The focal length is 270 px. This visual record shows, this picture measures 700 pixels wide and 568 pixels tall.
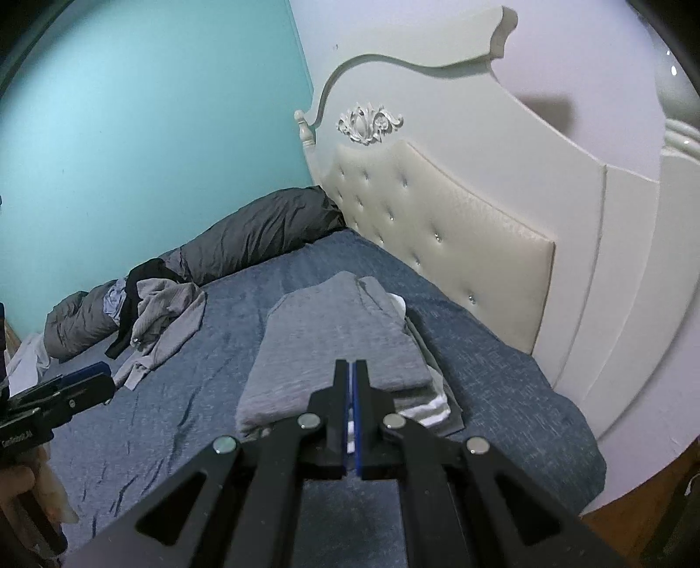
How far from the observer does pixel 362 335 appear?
34.4 cm

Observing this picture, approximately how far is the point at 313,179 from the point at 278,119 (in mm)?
385

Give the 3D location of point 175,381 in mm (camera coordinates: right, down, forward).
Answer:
(-473, 222, 596)

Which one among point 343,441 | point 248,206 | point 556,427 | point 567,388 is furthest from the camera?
point 248,206

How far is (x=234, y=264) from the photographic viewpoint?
1008mm

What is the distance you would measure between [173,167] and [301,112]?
2.328 feet

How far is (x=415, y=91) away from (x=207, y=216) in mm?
1220

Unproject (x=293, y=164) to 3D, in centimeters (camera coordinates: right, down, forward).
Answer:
(-29.3, -70.4, 125.2)

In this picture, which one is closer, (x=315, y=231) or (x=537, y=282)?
(x=537, y=282)

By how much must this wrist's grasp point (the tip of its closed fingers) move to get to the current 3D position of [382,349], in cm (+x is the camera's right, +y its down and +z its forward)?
(3.6, 2.1, 17.7)

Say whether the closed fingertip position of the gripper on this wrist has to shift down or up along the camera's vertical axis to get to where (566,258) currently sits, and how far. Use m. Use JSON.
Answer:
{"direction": "up", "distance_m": 0.089}

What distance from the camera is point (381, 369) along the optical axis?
0.912ft

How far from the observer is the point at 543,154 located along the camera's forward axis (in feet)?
0.73

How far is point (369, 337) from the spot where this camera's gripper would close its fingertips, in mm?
209

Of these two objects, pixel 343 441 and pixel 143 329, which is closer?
pixel 343 441

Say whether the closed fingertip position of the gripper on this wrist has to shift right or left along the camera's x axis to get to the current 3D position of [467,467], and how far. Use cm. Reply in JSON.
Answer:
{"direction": "right", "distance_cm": 3.1}

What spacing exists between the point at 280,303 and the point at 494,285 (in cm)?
40.3

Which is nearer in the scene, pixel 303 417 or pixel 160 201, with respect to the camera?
pixel 303 417

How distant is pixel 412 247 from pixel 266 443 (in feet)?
2.01

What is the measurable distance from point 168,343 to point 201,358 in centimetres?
20.0

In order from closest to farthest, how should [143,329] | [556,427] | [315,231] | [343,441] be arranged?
[343,441]
[556,427]
[143,329]
[315,231]

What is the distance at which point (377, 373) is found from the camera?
10.78 inches

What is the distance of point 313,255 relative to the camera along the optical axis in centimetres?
96.1

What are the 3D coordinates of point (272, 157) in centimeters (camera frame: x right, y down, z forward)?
(-39.6, -72.6, 119.9)

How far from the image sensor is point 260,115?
1.06 metres

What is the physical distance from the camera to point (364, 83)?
1.577ft

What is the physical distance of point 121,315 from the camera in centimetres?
84.7
